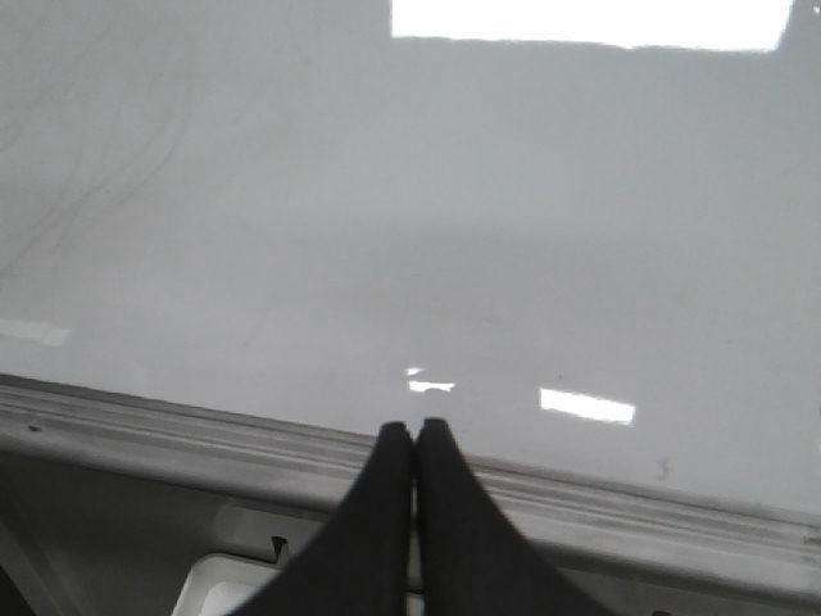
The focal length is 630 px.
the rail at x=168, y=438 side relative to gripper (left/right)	left
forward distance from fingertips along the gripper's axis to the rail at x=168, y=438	1.5 inches
